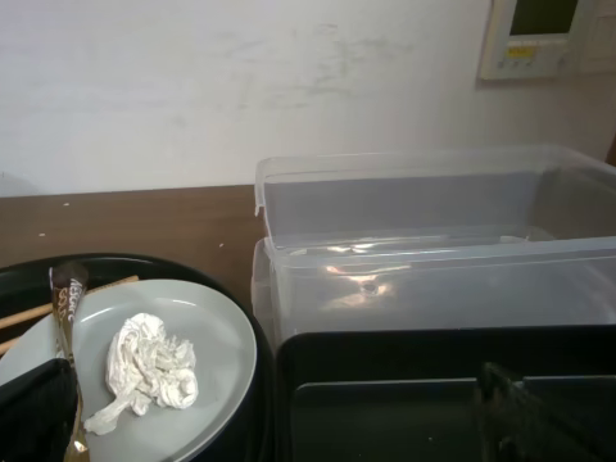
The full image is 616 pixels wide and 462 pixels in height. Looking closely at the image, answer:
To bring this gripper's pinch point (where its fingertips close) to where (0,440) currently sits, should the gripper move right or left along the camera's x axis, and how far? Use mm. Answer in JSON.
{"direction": "left", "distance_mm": 44}

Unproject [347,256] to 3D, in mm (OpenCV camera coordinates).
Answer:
(25, 16, 277)

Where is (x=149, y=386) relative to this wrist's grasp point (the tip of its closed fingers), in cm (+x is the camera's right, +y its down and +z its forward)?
(-10.6, 7.8, 19.6)

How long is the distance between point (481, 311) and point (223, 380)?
196 mm

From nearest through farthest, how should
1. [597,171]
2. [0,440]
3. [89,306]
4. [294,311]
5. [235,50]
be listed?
[0,440] < [294,311] < [89,306] < [597,171] < [235,50]

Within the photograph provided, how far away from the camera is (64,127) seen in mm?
547

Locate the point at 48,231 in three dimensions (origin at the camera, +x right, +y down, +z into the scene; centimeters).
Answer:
(-32.5, 0.1, 49.3)

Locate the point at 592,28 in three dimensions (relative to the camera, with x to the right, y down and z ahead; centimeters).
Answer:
(37.6, -26.9, 58.2)

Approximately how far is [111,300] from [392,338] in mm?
240

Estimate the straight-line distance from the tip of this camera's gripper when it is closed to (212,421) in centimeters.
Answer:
20.2

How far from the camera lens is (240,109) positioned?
57.4cm

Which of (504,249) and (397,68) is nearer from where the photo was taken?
(504,249)

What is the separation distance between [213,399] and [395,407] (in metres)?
0.124

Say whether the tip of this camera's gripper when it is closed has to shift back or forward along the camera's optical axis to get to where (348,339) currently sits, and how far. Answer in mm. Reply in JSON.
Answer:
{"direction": "forward", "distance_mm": 198}

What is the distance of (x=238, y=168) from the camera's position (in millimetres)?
617

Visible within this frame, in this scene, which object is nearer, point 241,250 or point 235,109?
point 241,250

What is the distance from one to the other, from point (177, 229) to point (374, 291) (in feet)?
0.972

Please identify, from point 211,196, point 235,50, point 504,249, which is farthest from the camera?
point 211,196

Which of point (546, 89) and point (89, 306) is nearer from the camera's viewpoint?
point (89, 306)

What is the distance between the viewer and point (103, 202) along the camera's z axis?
1.865ft

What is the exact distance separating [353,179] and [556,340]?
0.737ft

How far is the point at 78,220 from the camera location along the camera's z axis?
1.710ft

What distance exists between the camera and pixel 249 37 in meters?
0.529

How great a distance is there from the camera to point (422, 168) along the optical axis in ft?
1.456

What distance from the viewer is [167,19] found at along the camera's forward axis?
504 millimetres

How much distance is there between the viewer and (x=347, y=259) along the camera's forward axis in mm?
278

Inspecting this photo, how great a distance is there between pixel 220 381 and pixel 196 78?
408 millimetres
